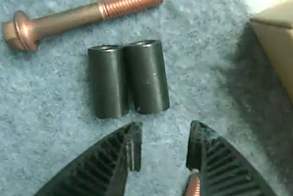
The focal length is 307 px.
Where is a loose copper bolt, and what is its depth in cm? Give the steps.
Position in the image: (82, 18)
Edge pixels: (3, 35), (149, 8)
Size in pixels = sqrt((149 - 3)^2 + (35 - 8)^2) = 148 px
Physical size: about 6.9 cm
Depth = focal length * physical size / size in pixels = 307 * 6.9 / 148 = 14.3 cm
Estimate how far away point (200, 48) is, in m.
0.16
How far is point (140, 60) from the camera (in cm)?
14.5
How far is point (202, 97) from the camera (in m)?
0.17
